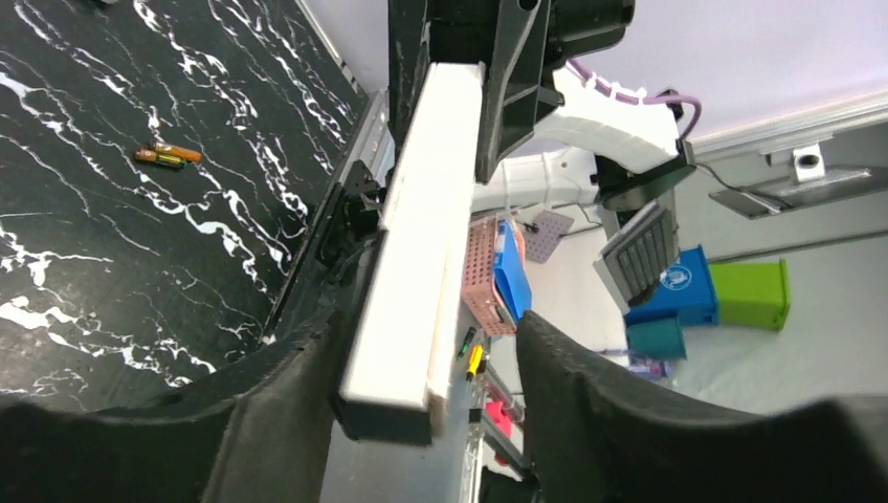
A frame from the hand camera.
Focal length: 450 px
(1) How long is a straight line from the fingertips to the white strip at 393,372?
Solution: 56 millimetres
